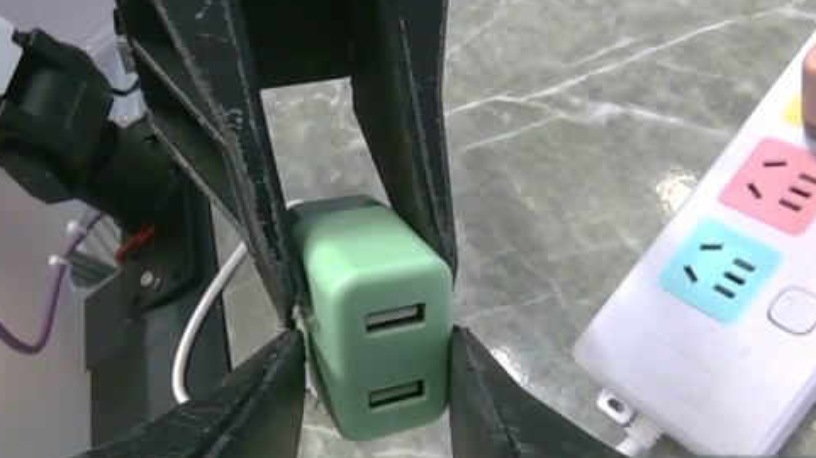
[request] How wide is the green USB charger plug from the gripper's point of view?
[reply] 31 millimeters
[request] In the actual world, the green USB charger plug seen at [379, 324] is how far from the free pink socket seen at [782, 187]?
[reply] 202 millimeters
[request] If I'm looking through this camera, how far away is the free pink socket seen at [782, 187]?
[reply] 255 millimeters
